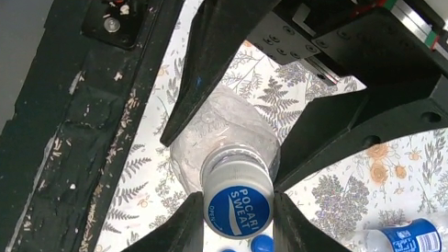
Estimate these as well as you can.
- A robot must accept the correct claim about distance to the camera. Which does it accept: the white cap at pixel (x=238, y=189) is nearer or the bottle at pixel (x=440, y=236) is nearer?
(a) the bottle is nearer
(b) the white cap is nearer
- b
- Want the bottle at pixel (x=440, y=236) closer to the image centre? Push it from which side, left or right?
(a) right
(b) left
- a
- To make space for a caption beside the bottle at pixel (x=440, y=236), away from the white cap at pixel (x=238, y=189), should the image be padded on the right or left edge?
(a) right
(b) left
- a
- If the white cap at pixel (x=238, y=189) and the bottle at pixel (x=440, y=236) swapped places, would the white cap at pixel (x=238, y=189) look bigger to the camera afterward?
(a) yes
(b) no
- b
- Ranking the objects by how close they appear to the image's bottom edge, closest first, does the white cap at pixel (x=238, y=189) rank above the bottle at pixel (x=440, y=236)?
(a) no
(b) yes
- a
